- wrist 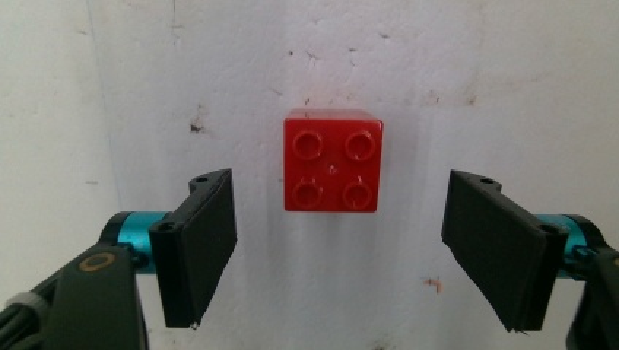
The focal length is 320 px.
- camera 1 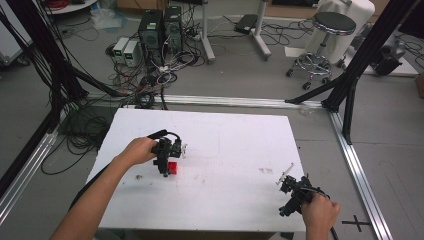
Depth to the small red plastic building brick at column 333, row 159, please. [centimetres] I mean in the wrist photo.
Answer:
10.9
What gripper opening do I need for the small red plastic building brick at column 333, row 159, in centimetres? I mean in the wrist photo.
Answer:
3.3
